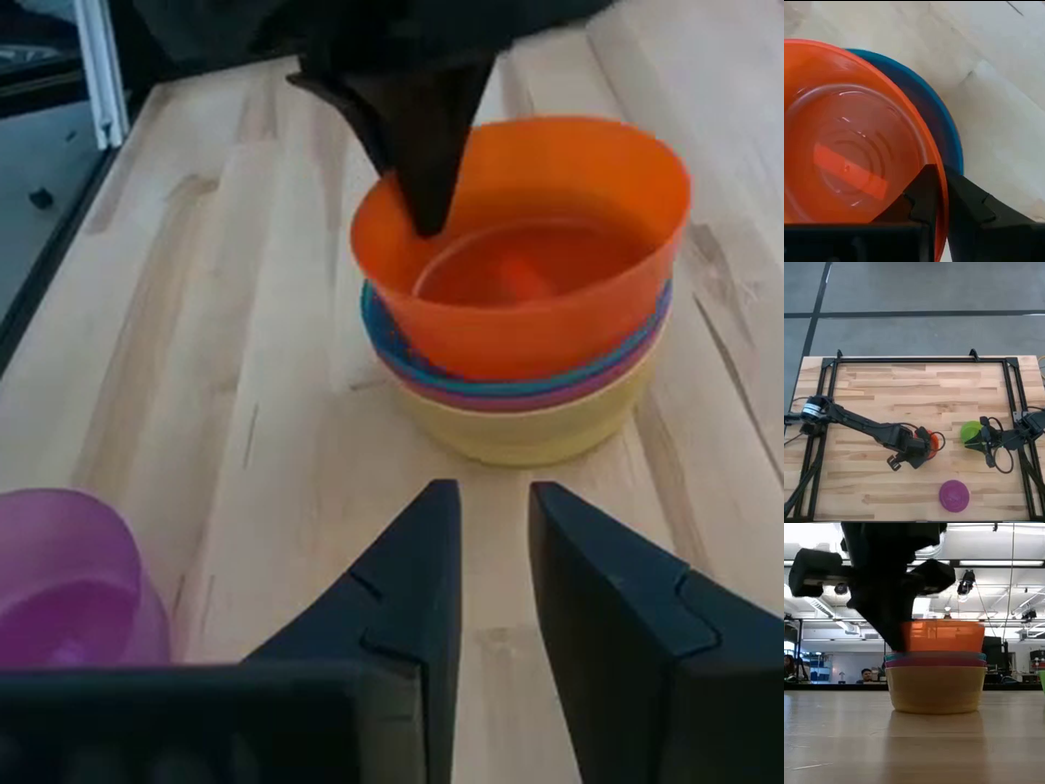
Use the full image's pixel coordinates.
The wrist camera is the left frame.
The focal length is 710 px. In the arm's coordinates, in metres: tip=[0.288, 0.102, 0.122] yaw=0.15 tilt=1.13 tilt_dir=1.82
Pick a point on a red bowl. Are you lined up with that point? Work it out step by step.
Red bowl: at (525, 230)
Where the gripper would land if lowered vertically: (579, 771)
Error right in the image ≈ 0.006 m, ignoring height (the point only appears left of the landing spot because of the viewpoint)
Error up in the image ≈ 0.184 m
Image right, in the arm's axes = (cos(yaw), sin(yaw)) = (cos(0.15), sin(0.15)) = (0.989, 0.149)
Image up, in the arm's axes = (-sin(yaw), cos(yaw)) = (-0.149, 0.989)
Move = error right * image right + error up * image up = 0.006 * (0.989, 0.149) + 0.184 * (-0.149, 0.989) = (-0.021, 0.183) m
Target = tip + move = (0.288, 0.102) + (-0.021, 0.183) = (0.267, 0.285) m
Length of the move = sqrt((-0.021)^2 + 0.183^2) = 0.184 m
Lined up (within 0.02 m)? 0.184 >= 0.02, so no
